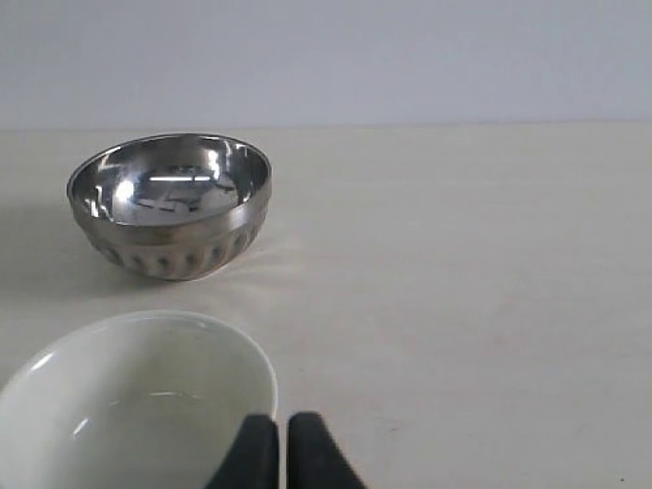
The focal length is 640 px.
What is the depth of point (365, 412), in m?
0.35
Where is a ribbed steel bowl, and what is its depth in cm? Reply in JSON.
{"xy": [170, 203], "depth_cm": 46.9}
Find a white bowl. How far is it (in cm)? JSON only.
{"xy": [131, 421], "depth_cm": 34.2}
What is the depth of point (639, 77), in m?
0.64
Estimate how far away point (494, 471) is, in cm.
31.7
